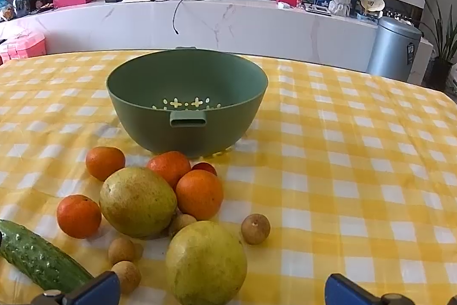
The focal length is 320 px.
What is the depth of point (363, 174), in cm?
37.6
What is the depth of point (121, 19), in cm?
159.0
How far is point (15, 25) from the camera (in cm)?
158.1
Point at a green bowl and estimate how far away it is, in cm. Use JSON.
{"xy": [185, 73], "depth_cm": 44.4}
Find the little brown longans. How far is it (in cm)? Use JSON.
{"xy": [255, 229], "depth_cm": 28.3}
